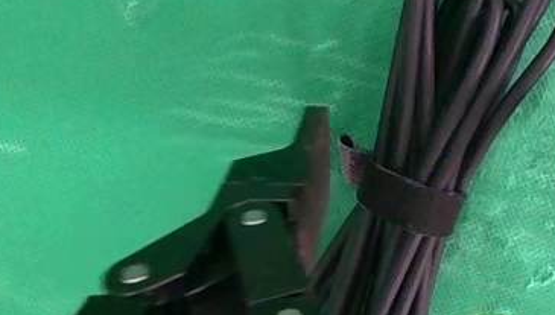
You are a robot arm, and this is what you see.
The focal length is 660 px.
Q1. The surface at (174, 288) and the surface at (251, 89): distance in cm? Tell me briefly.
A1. Around 8.0 centimeters.

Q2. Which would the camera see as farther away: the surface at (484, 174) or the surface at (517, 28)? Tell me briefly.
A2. The surface at (484, 174) is further.

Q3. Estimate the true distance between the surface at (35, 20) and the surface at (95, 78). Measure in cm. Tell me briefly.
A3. I'd say 2.1 centimeters.

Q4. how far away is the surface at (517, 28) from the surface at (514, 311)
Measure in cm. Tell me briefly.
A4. About 8.3 centimeters.

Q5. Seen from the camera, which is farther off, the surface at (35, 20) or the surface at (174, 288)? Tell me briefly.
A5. The surface at (35, 20) is deeper.

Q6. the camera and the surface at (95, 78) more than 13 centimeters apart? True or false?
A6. True

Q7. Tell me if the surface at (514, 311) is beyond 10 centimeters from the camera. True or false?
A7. True

